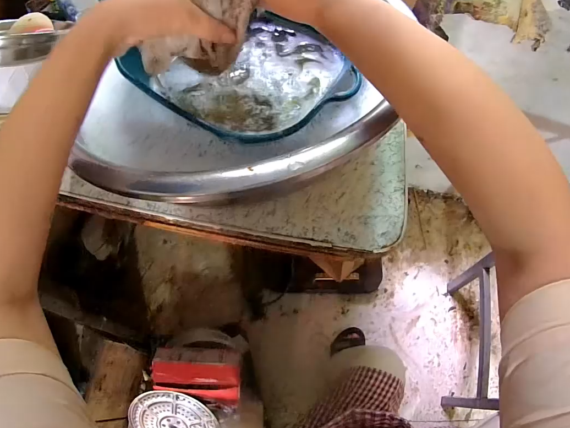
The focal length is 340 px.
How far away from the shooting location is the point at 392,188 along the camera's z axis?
0.35 m

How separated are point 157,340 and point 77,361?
24.8cm

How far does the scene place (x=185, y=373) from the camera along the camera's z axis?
664 mm

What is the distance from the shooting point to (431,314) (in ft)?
3.23

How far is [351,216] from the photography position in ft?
1.11

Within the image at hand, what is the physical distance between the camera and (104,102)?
1.049 feet

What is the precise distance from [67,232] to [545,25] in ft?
4.64

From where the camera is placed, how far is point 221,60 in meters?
0.28

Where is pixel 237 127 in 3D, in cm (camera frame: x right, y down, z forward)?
(-4.5, -8.2, 31.2)

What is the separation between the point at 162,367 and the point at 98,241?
470 millimetres

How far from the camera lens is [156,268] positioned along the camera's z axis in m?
1.09

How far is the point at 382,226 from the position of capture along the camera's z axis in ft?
1.09

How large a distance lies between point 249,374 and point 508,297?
89.0 centimetres

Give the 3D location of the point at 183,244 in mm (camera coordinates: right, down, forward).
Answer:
(-349, 107, 1121)

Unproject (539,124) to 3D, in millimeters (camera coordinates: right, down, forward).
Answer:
(738, -252, 749)

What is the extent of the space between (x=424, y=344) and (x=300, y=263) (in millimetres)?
481

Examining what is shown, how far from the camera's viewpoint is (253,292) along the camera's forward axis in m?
0.98

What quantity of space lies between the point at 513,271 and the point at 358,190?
20.6cm
